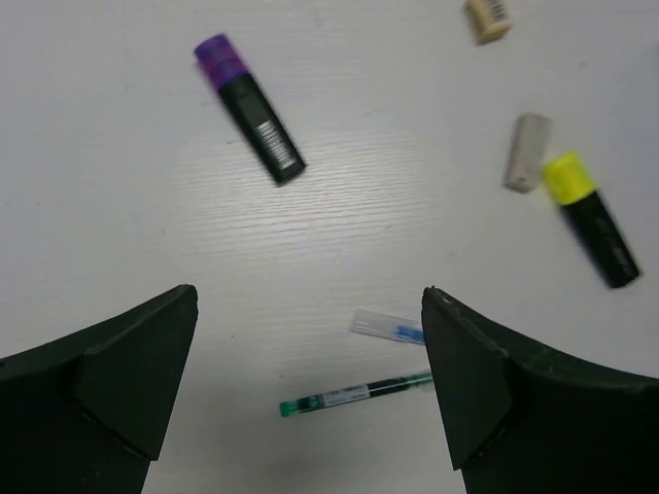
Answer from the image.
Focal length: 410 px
The purple-capped highlighter @ column 250, row 107 appears at a camera distance of 26 centimeters.
Between the spot at column 281, row 156 and the spot at column 620, row 131, the lens is nearest to the spot at column 281, row 156.
As the crow flies, the purple-capped highlighter @ column 250, row 107 to the spot at column 213, row 162 is 4 centimeters.
The spot at column 596, row 295 lies at roughly 30 centimeters from the camera.
The spot at column 596, row 295 lies at a distance from the spot at column 65, row 106 of about 40 centimeters.
The scene depth at the spot at column 401, row 359 is 28 centimeters.
